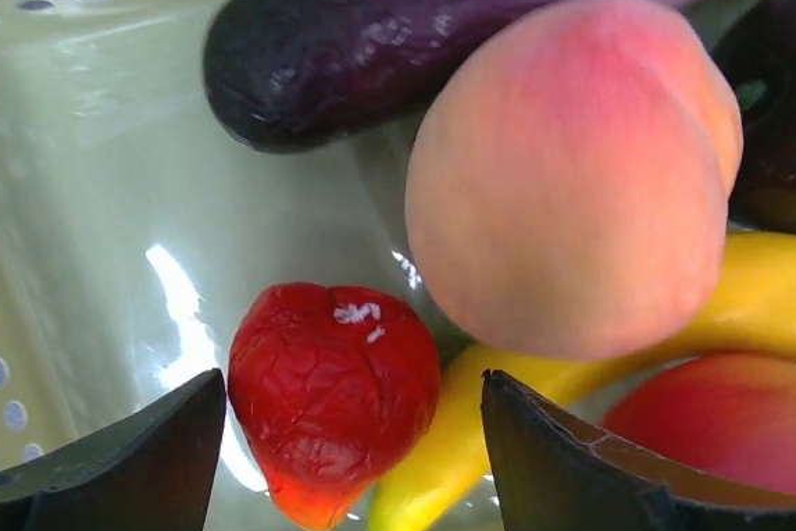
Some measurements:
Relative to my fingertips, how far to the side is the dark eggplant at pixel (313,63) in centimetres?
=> left 0.8 centimetres
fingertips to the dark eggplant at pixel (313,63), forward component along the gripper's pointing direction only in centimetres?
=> 4.3 centimetres
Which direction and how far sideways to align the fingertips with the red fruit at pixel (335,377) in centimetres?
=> left 0.3 centimetres
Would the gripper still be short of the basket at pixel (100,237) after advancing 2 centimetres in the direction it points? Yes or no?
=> yes
